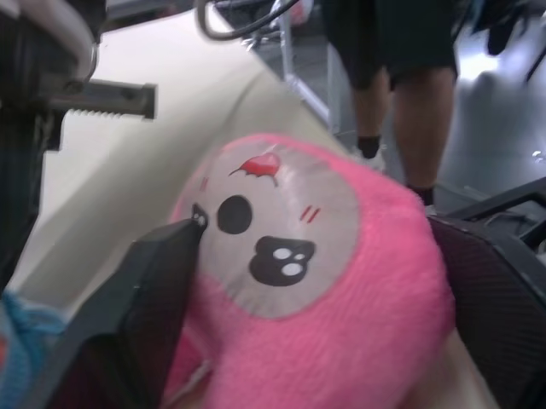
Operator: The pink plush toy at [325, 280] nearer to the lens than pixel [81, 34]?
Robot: Yes
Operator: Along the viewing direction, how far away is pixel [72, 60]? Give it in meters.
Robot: 0.117 m
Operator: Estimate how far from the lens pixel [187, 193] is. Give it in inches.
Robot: 4.7 in
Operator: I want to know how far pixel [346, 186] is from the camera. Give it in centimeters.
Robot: 8.4 cm
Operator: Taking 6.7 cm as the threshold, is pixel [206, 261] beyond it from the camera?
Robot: Yes
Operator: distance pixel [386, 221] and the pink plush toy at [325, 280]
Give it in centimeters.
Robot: 2.1 cm
